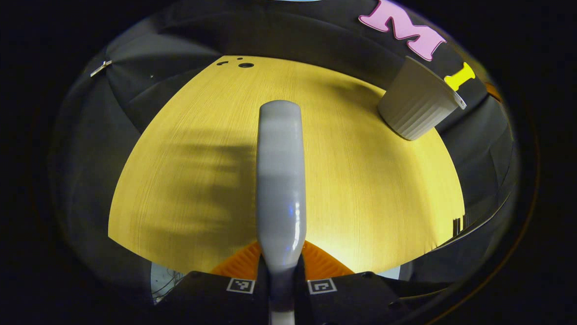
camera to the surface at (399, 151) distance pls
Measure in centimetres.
35.7 centimetres
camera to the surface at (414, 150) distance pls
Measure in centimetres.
38.6 centimetres
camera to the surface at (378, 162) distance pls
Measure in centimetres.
31.5 centimetres
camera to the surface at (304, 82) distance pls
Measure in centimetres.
44.1 centimetres
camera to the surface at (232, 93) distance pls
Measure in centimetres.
35.1 centimetres
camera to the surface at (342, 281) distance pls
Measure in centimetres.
5.9 centimetres
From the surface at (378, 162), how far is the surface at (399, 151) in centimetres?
11.8 centimetres
